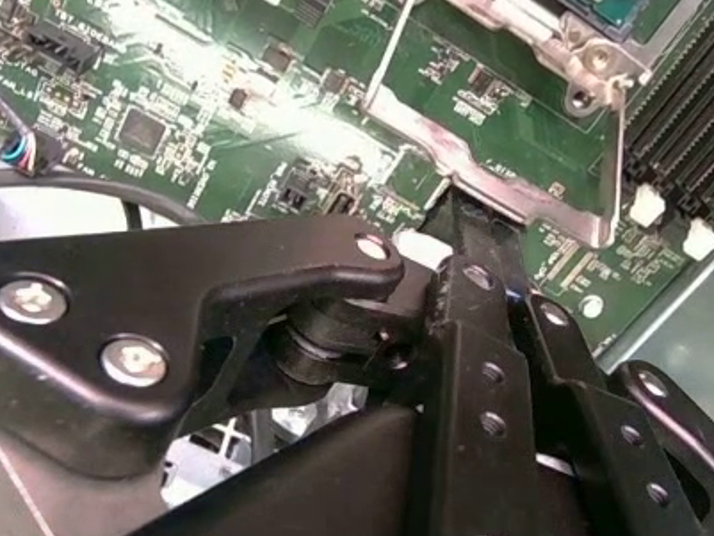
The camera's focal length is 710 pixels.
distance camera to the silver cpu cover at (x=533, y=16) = 177 millimetres
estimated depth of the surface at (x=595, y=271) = 220 millimetres
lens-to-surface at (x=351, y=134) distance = 203 millimetres
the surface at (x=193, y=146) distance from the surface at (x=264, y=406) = 120 millimetres
